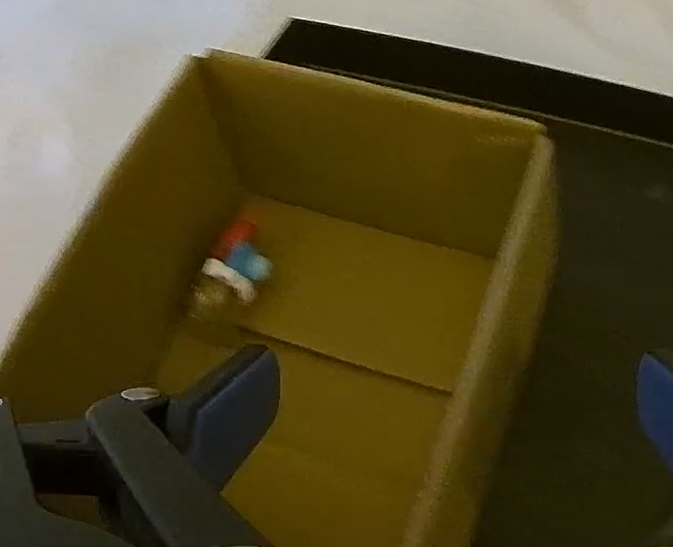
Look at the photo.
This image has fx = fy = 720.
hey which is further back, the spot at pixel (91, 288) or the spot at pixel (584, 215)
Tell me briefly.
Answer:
The spot at pixel (584, 215) is further.
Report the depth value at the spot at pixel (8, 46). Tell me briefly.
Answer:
About 482 millimeters.
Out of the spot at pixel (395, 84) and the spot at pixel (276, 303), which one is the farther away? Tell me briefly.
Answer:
The spot at pixel (395, 84) sits farther back.
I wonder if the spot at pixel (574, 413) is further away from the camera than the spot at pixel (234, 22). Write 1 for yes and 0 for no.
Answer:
0
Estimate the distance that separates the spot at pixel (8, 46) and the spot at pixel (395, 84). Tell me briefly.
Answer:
My estimate is 303 millimeters.
